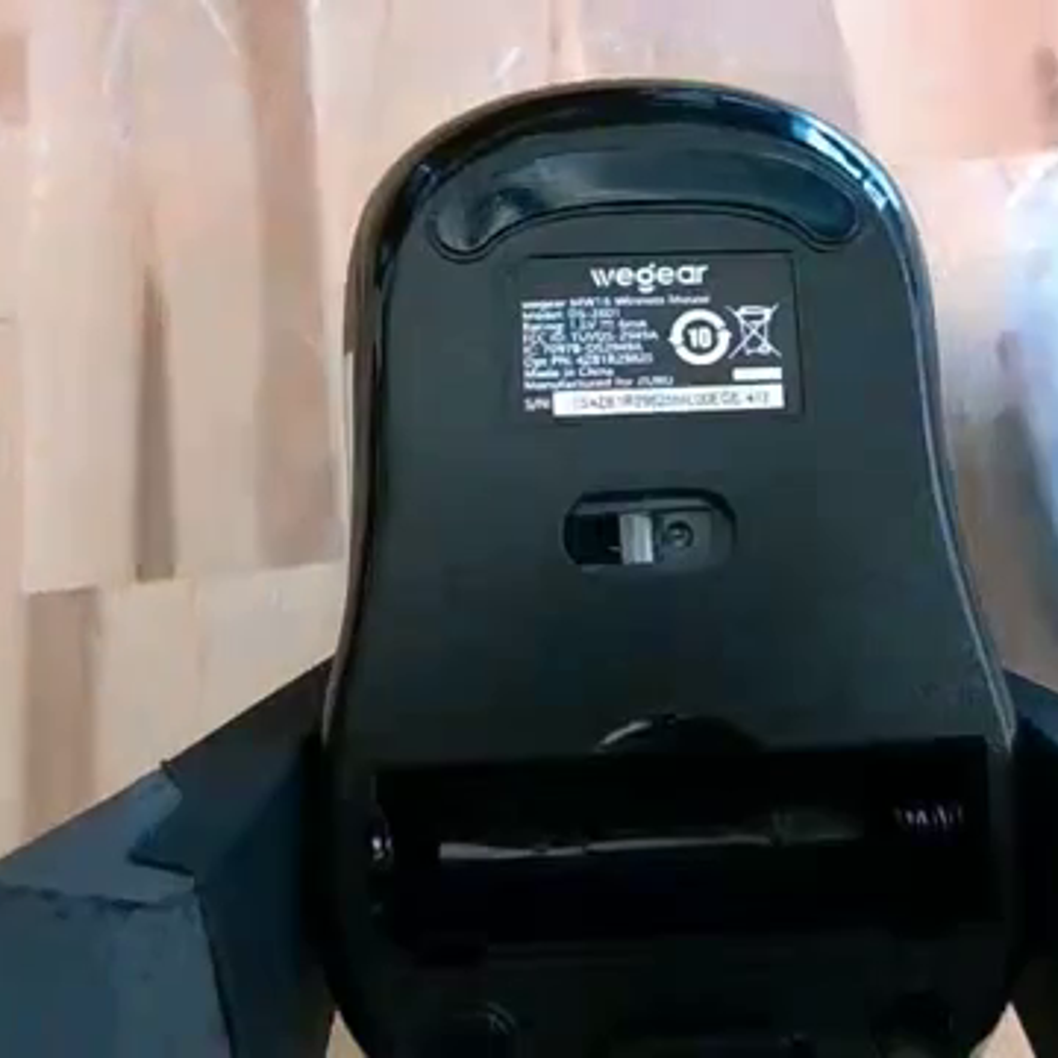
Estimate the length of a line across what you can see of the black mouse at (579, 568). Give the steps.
Physical size ≈ 5.1 cm
Edge pixels: (355, 570), (966, 567)
Size in pixels = √((966 − 355)² + (570 − 567)²) = 611 px
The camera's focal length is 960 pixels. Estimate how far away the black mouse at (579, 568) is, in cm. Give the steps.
Distance from the camera = focal length × physical size / size in pixels = 960 × 5.1 / 611 = 8.0 cm
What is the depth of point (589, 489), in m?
0.08
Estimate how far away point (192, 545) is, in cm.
12.9
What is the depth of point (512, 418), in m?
0.08
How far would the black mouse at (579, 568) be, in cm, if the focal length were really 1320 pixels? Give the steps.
Distance from the camera = focal length × physical size / size in pixels = 1320 × 5.1 / 611 = 11.0 cm
